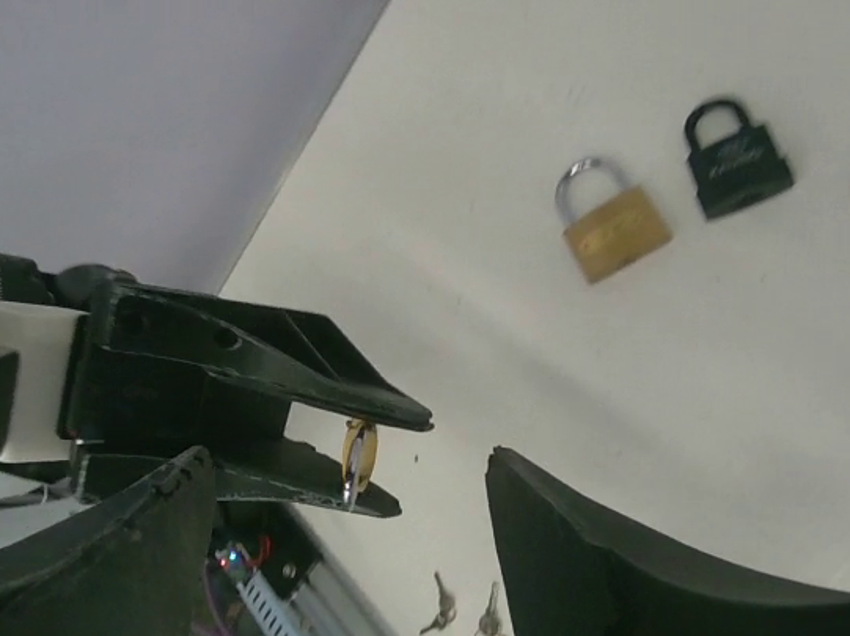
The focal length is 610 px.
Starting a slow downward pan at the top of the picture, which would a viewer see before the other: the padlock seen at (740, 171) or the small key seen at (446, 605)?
the padlock

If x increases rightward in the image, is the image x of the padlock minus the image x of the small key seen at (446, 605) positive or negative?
positive

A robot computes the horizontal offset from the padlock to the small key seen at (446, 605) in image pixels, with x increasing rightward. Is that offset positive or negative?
negative

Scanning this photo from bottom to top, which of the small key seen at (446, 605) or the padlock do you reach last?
the padlock

